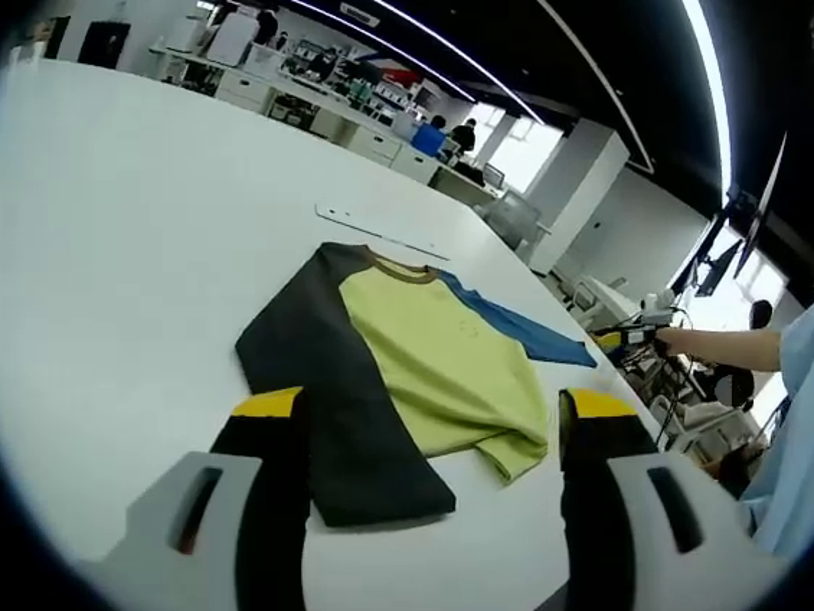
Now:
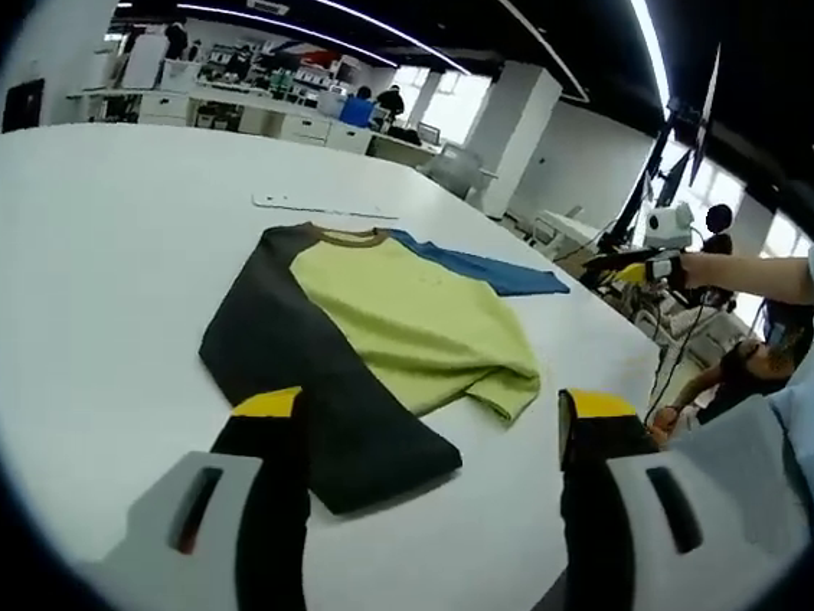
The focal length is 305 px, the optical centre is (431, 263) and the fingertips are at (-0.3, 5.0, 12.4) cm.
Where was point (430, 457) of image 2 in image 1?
[429, 496]
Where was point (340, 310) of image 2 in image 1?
[378, 340]
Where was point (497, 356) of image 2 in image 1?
[512, 418]
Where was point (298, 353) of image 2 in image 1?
[332, 373]
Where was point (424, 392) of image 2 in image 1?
[437, 437]
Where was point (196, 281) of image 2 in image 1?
[247, 278]
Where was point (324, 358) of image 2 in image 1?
[354, 382]
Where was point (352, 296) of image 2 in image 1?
[392, 329]
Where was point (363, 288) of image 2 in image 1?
[404, 324]
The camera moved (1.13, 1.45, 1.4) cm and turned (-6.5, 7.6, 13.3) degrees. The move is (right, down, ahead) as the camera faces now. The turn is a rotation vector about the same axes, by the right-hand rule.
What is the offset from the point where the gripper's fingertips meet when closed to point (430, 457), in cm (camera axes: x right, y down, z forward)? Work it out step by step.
In image 1: (429, 496)
Lens distortion: too large to triangulate
Depth by eye ≈ 17.6 cm
Right of the camera ≈ 0.0 cm
Down from the camera ≈ 13.1 cm
From the fingertips = (right, down, depth) − fingertips = (0.0, 13.1, 17.6) − (-0.3, 5.0, 12.4) = (0.3, 8.1, 5.2) cm
Between the fingers? no
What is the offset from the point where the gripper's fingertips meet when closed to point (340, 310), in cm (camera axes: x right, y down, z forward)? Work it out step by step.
In image 1: (378, 340)
Lens distortion: too large to triangulate
Depth by eye ≈ 28.7 cm
Right of the camera ≈ -8.9 cm
Down from the camera ≈ 4.6 cm
From the fingertips = (right, down, depth) − fingertips = (-8.9, 4.6, 28.7) − (-0.3, 5.0, 12.4) = (-8.6, -0.4, 16.3) cm
Between the fingers? no
